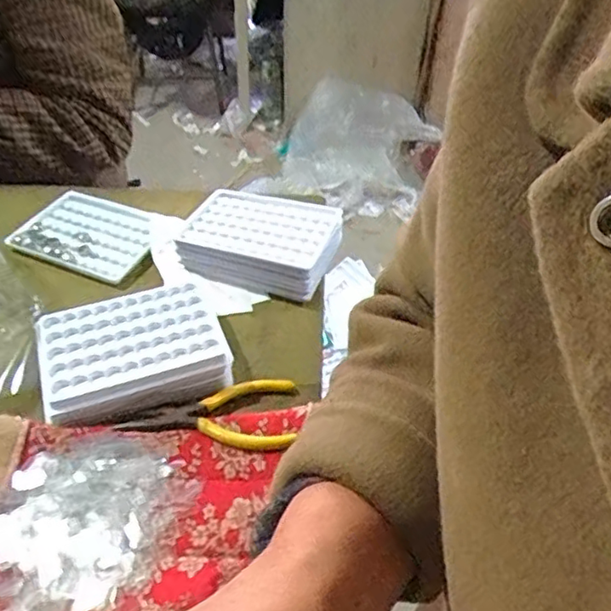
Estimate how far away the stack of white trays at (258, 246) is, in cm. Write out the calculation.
Endpoints: (181, 226), (332, 262)
Physical span ≈ 14.2 cm
Apparent span = √((332 - 181)² + (262 - 226)²) = 155 px
Focal length ≈ 600 px
Depth = focal length × physical span / apparent span = 600 × 14.2 / 155 = 55.0 cm
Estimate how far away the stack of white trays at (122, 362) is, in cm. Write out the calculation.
Endpoints: (39, 378), (224, 334)
Physical span ≈ 13.9 cm
Apparent span = √((224 - 39)² + (378 - 334)²) = 190 px
Depth = focal length × physical span / apparent span = 600 × 13.9 / 190 = 43.9 cm
